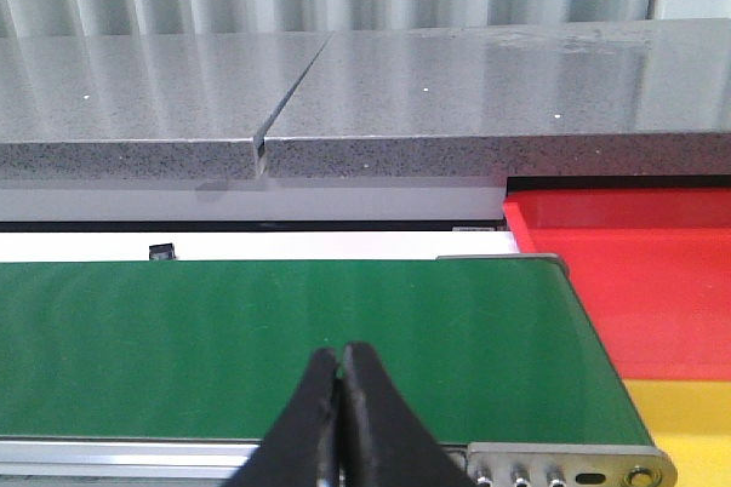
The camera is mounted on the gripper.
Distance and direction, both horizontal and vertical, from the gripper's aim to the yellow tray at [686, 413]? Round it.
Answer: Right by 18 centimetres and down by 14 centimetres
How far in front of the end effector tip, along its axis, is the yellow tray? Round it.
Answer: 17 centimetres
